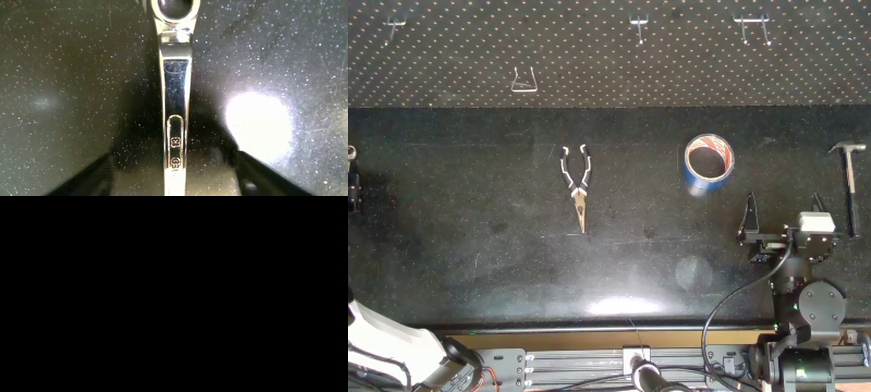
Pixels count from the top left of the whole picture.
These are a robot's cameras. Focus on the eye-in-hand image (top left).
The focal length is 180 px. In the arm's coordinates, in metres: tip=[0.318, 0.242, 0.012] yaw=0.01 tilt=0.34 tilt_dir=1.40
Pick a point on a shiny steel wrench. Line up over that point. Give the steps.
Shiny steel wrench: pixel (175, 103)
Going straight down, the gripper lands at: (170, 163)
Gap right in the image ≈ 0.001 m
Gap up in the image ≈ 0.033 m
Image right, in the arm's axes = (cos(yaw), sin(yaw)) = (cos(0.01), sin(0.01)) = (1.000, 0.010)
Image up, in the arm's axes = (-sin(yaw), cos(yaw)) = (-0.010, 1.000)
Move = gap right · image right + gap up · image up = 0.001 · (1.000, 0.010) + 0.033 · (-0.010, 1.000) = (0.001, 0.033) m
Goal = tip + move = (0.318, 0.242) + (0.001, 0.033) = (0.319, 0.275) m
Distance to move = √(0.001² + 0.033²) = 0.033 m
Lined up already (within 0.02 m)? 0.033 ≥ 0.02, so no
